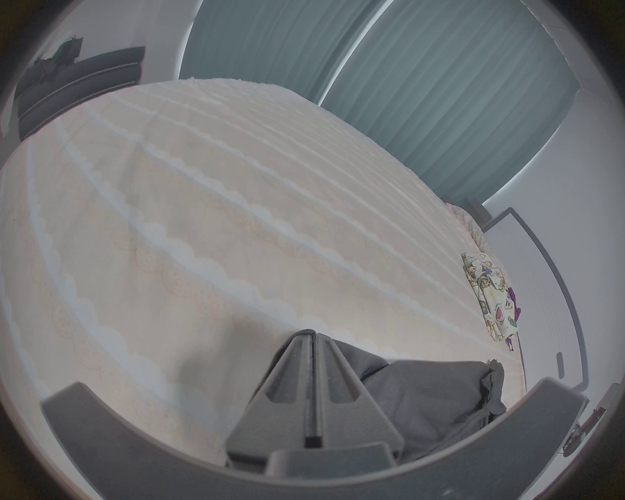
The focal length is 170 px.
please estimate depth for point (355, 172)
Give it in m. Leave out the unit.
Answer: 0.366
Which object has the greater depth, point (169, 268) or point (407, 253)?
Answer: point (407, 253)
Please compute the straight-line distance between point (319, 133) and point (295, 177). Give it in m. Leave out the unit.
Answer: 0.308
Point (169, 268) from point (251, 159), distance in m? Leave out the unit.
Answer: 0.178
